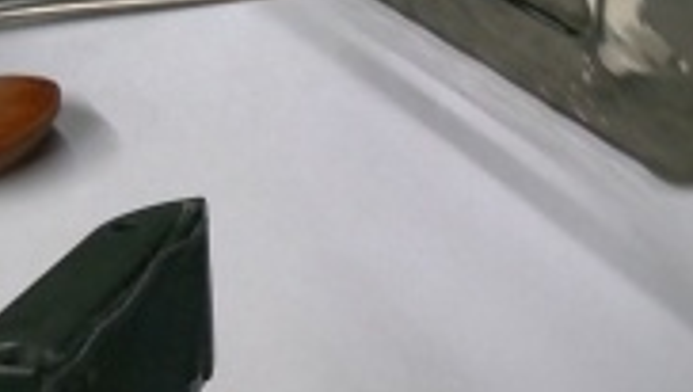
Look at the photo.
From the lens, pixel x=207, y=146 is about 24 centimeters away.
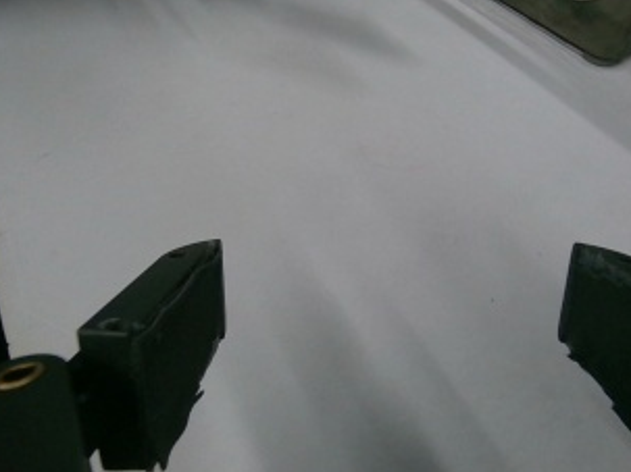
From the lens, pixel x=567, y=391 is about 13 centimeters away.
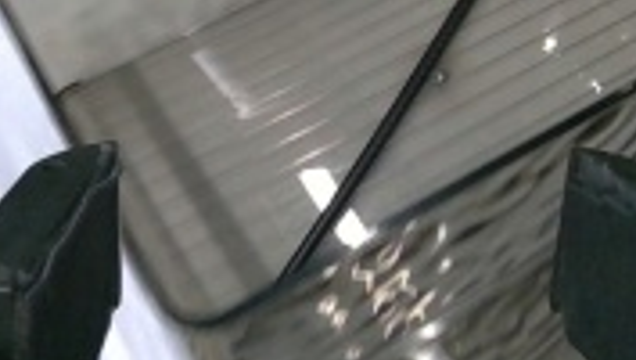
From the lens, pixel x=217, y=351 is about 16 centimeters away.
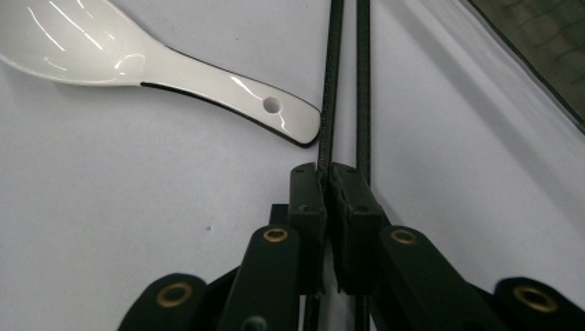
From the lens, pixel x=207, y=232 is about 11 centimeters away.
